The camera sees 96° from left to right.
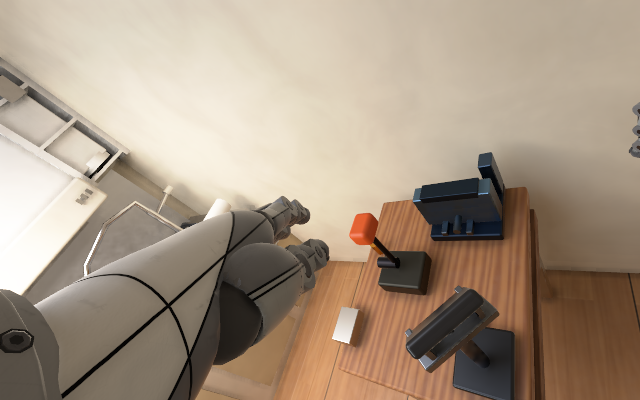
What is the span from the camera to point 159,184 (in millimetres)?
2407

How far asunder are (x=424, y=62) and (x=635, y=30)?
1.461 feet

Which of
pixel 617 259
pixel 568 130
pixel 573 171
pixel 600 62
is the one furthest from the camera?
pixel 617 259

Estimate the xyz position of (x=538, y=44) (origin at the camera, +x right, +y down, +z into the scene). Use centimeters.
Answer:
(54.4, -38.7, 72.5)

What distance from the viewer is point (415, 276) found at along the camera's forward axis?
969 mm

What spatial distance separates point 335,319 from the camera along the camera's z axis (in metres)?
2.106

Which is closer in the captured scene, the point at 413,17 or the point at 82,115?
the point at 413,17

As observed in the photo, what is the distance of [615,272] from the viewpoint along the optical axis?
1338 millimetres

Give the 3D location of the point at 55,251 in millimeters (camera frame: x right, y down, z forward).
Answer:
(-1503, 293, 1653)

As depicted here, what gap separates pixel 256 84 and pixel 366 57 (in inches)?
18.33

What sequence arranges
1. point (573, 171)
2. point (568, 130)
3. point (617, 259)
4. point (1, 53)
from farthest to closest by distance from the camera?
point (1, 53), point (617, 259), point (573, 171), point (568, 130)

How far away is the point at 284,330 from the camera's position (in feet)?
7.013

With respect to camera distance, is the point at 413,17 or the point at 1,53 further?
the point at 1,53

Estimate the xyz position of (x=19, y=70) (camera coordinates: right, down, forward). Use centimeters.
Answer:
(-173.6, -74.8, 168.1)

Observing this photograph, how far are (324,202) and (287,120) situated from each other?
0.612 m

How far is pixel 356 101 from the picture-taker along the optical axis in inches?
41.46

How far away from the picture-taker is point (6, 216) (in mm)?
1604

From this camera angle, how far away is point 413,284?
0.956m

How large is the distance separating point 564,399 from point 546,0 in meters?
1.467

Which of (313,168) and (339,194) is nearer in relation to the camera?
(313,168)

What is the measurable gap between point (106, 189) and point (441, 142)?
7.396 ft

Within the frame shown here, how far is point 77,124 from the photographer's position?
6.270 ft

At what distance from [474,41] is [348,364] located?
1.053 meters
